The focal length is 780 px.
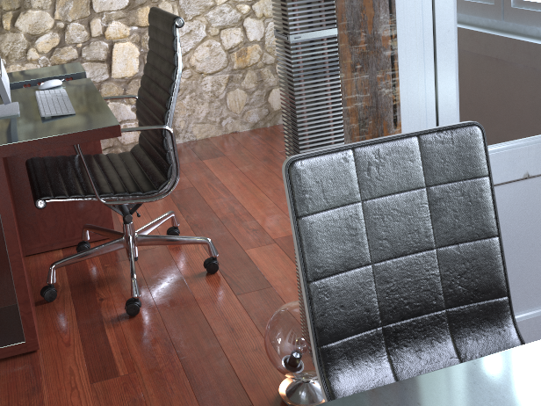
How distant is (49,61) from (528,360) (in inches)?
146

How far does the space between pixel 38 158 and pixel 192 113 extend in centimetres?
177

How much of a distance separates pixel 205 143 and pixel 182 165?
397mm

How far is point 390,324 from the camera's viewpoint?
5.09ft

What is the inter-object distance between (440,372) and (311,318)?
31 cm

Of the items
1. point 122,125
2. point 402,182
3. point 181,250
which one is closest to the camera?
point 402,182

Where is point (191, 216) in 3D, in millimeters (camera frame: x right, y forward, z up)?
(-374, 3669, -63)

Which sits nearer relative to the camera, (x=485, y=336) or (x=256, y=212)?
(x=485, y=336)

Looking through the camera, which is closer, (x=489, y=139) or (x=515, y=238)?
(x=489, y=139)

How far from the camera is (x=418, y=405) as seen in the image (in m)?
1.17

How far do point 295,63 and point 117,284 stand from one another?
5.41 ft

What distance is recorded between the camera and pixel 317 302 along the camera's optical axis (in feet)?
4.88

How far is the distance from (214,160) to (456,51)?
2679 mm

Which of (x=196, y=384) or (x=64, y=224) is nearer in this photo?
(x=196, y=384)

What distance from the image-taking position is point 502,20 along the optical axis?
1879mm

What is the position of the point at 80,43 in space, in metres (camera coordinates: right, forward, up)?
(-1.10, 4.41, 0.92)

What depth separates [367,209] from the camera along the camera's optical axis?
1.51m

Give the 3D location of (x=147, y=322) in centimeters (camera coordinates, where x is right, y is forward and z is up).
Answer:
(-43, 279, -42)

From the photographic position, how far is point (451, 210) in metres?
1.56

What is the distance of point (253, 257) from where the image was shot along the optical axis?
10.5ft

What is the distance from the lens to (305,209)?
146 cm

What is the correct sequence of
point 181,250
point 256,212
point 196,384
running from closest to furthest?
1. point 196,384
2. point 181,250
3. point 256,212

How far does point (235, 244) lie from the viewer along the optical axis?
333cm
